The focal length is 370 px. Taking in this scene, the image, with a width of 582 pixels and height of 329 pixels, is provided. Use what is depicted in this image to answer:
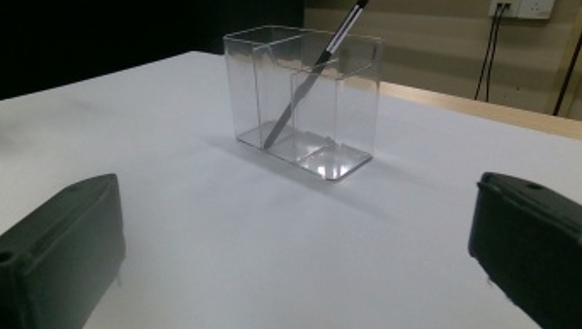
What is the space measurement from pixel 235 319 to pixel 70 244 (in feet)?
0.475

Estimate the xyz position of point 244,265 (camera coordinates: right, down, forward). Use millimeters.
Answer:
(-29, 61, 222)

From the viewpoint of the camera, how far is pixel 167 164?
0.332m

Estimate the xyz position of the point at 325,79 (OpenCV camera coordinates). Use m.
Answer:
(0.023, -0.058, 0.255)

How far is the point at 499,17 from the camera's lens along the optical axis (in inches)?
50.97

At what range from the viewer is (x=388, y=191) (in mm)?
282

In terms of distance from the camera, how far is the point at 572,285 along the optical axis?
2.54 inches

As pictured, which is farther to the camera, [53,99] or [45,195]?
[53,99]

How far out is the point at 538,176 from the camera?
0.968 ft

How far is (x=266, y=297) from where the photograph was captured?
0.661 ft

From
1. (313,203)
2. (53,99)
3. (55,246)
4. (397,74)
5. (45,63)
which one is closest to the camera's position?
(55,246)

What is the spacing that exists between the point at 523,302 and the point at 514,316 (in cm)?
13.6

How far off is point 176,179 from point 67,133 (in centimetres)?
18.8

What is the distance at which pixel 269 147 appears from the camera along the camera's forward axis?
33.3 cm

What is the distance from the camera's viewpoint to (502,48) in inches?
52.51

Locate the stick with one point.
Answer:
(317,69)

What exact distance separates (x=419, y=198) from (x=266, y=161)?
130mm

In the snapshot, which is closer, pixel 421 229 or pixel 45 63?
pixel 421 229
